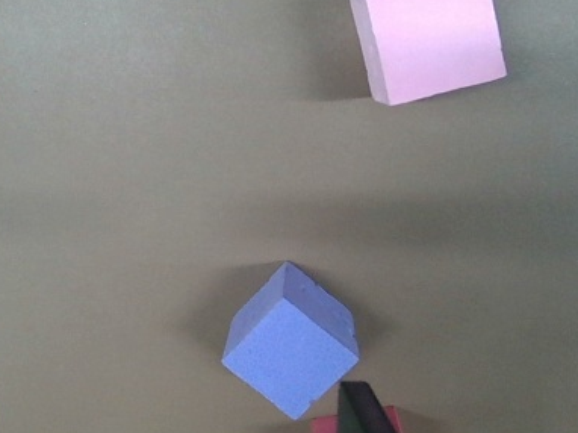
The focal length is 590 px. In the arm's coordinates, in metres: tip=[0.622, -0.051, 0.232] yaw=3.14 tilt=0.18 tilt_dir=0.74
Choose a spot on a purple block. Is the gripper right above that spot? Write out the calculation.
Purple block: pixel (291, 345)
Where the gripper would land: (233, 209)
Gap right in the image ≈ 0.038 m
Gap up in the image ≈ -0.069 m
Image right, in the arm's axes = (cos(yaw), sin(yaw)) = (cos(3.14), sin(3.14)) = (-1.000, 0.002)
Image up, in the arm's axes = (-sin(yaw), cos(yaw)) = (-0.002, -1.000)
Move = gap right × image right + gap up × image up = 0.038 × (-1.000, 0.002) + (-0.069) × (-0.002, -1.000) = (-0.038, 0.069) m
Goal = tip + move = (0.622, -0.051) + (-0.038, 0.069) = (0.584, 0.018) m
Length of the move = √((-0.038)² + 0.069²) = 0.079 m
Lined up (within 0.02 m)? 0.079 ≥ 0.02, so no
